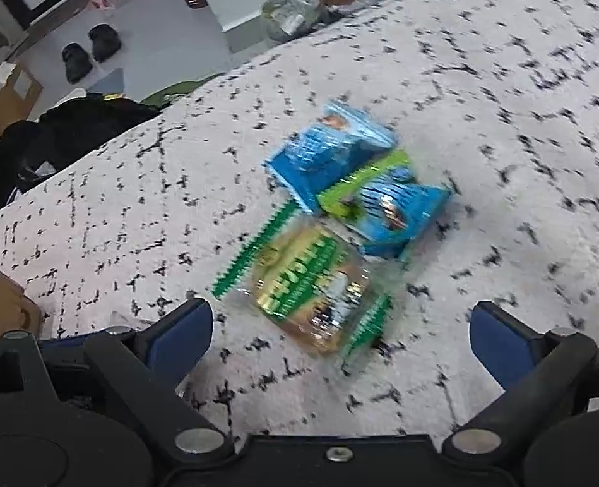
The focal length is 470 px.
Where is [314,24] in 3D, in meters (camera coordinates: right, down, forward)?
(0.031, -0.535, 1.070)

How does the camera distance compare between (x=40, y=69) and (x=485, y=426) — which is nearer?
(x=485, y=426)

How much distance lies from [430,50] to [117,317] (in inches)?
9.85

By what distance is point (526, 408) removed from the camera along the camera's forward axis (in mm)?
65

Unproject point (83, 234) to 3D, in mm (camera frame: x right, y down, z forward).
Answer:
(-169, -3, 341)

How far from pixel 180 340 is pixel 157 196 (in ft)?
0.710

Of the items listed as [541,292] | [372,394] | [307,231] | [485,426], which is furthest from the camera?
[307,231]

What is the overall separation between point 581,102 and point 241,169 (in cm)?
20.2

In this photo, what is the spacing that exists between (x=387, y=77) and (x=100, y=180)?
23.8 centimetres

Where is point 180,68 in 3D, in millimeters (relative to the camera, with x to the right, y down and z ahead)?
(-375, -529, 1353)

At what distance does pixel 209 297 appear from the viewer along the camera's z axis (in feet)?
0.845

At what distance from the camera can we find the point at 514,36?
0.247 metres

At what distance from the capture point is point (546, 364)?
0.077 meters

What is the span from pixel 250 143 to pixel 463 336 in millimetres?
183

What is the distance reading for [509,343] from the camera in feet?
0.350

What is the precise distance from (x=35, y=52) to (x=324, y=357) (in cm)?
268.9

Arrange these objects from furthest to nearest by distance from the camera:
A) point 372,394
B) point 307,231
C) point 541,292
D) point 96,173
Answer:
point 96,173 > point 307,231 > point 372,394 > point 541,292

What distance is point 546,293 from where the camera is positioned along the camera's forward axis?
16.8cm

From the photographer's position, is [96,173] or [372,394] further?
[96,173]

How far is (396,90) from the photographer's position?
0.797ft

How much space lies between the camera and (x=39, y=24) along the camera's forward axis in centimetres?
246.3

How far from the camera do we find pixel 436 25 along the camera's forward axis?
26.9cm

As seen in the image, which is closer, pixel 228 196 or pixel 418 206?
pixel 418 206
